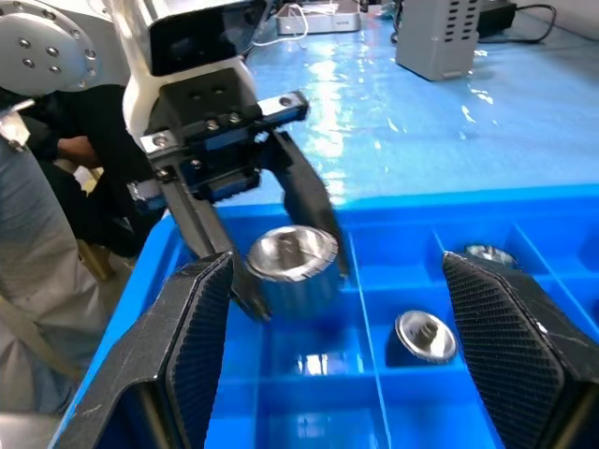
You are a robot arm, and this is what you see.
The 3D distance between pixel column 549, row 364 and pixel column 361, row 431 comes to 0.130 m.
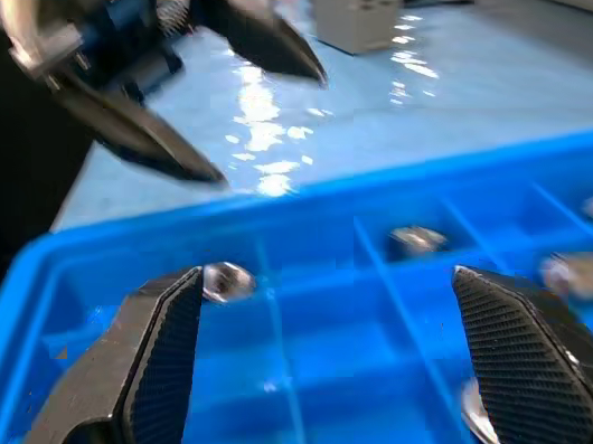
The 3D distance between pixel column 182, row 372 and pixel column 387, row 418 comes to 0.119 m.
